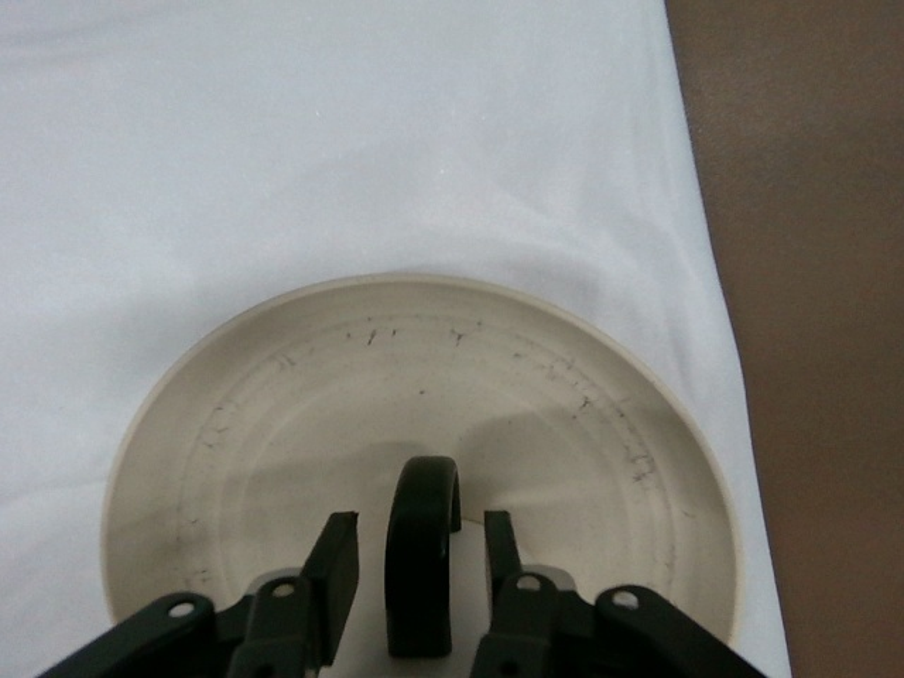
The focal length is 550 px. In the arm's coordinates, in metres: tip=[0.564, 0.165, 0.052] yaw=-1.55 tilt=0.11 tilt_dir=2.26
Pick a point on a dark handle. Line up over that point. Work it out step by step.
Dark handle: pixel (421, 544)
Spot straight below the gripper: (419, 540)
Offset right in the image ≈ 0.004 m
Offset up in the image ≈ 0.012 m
Image right, in the arm's axes = (cos(yaw), sin(yaw)) = (cos(-1.55), sin(-1.55)) = (0.021, -1.000)
Image up, in the arm's axes = (-sin(yaw), cos(yaw)) = (1.000, 0.021)
Move = offset right × image right + offset up × image up = 0.004 × (0.021, -1.000) + 0.012 × (1.000, 0.021) = (0.012, -0.004) m
Goal = tip + move = (0.564, 0.165) + (0.012, -0.004) = (0.576, 0.161) m
Length of the move = √(0.012² + (-0.004)²) = 0.013 m
Lined up before moving (within 0.02 m)? 0.013 < 0.02, so yes
